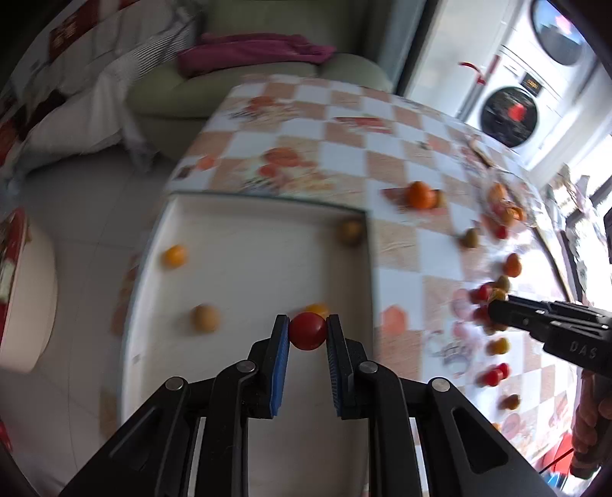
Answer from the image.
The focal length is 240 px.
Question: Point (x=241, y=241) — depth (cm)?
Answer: Approx. 23.3 cm

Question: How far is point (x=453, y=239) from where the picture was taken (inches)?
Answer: Approx. 10.7 in

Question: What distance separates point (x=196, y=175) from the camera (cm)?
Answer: Approx. 26.8 cm

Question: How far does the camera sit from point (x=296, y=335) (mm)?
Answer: Approx. 114 mm

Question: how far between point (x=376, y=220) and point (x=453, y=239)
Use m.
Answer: Approx. 0.115 m

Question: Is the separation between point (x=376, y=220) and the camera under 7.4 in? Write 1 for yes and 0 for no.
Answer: 0

